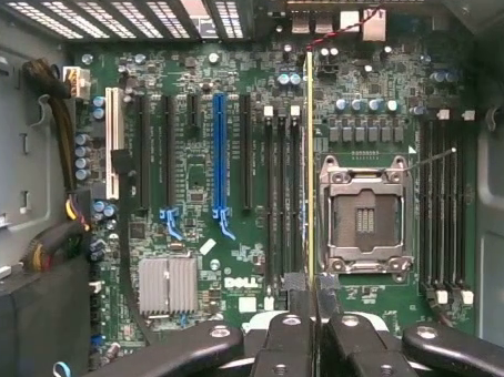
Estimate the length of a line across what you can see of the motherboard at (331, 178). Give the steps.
Physical size ≈ 30.8 cm
Endpoints: (91, 194), (474, 170)
Apparent size = √((474 - 91)² + (194 - 170)²) = 384 px
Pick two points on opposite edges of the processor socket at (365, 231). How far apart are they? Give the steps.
Physical size ≈ 8.4 cm
Endpoints: (365, 167), (365, 273)
Apparent size = 273 - 167 = 106 px
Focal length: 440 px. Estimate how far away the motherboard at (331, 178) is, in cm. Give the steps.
Distance = focal length · physical size / apparent size = 440 · 30.8 / 384 = 35.3 cm
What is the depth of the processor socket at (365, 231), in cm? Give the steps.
Distance = focal length · physical size / apparent size = 440 · 8.4 / 106 = 34.9 cm
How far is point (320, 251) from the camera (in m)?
0.35
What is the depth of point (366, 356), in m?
0.09
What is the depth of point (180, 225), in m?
0.35
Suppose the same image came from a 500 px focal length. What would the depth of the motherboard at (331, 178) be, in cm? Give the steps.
Distance = focal length · physical size / apparent size = 500 · 30.8 / 384 = 40.1 cm
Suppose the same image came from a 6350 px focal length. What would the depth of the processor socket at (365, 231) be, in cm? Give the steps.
Distance = focal length · physical size / apparent size = 6350 · 8.4 / 106 = 503.2 cm
